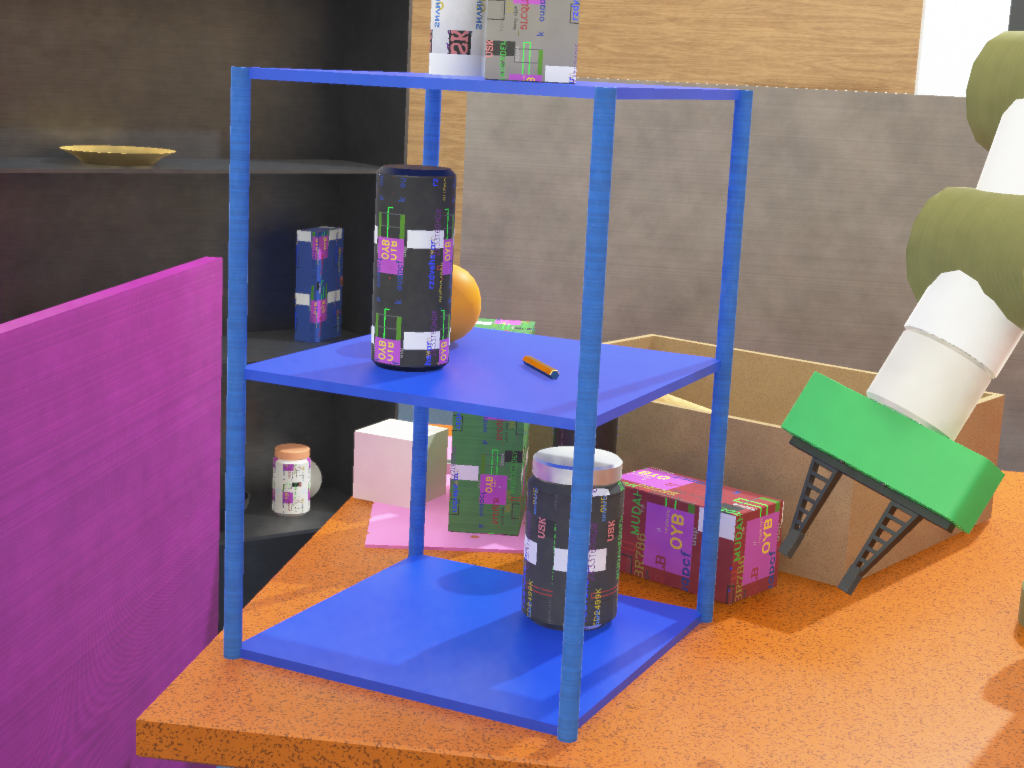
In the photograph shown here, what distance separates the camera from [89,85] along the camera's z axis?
2.364m

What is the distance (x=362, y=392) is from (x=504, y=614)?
251 millimetres

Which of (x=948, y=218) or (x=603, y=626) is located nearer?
(x=948, y=218)

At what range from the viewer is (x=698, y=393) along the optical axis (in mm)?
1696

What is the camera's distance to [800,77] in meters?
4.530

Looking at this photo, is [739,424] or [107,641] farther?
[107,641]

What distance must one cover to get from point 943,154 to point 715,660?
99.6 centimetres

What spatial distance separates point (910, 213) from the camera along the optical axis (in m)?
1.931

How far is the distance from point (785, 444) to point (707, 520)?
154 millimetres

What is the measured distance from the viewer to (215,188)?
2.508 meters

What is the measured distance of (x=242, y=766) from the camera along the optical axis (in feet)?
3.192

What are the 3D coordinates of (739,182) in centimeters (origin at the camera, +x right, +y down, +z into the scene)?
(16.2, -14.3, 112.9)

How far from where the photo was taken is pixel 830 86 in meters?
4.519

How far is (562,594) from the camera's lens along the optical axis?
1.131 meters

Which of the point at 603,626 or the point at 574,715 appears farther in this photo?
the point at 603,626

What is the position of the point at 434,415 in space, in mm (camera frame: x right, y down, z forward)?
(-226, 92, 4623)

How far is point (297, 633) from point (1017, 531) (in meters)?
0.725
